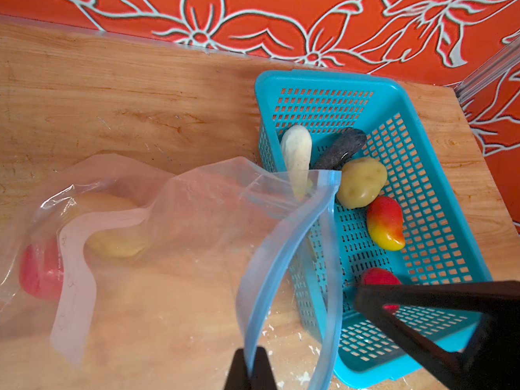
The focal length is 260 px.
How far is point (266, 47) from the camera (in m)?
0.512
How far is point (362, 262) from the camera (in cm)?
41.3
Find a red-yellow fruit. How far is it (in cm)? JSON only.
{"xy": [386, 223], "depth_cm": 39.9}
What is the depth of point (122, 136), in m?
0.368
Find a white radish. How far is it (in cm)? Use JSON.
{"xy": [296, 148], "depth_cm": 39.0}
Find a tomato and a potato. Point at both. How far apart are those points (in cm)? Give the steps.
Tomato: pixel (380, 276), depth: about 35.4 cm
Potato: pixel (362, 181), depth: about 40.0 cm
Difference across the image: about 12.5 cm
Depth difference = 40.0 - 35.4 = 4.6 cm
Total distance = sqrt(difference across the image^2 + depth difference^2) = sqrt(12.5^2 + 4.6^2) = 13.3 cm
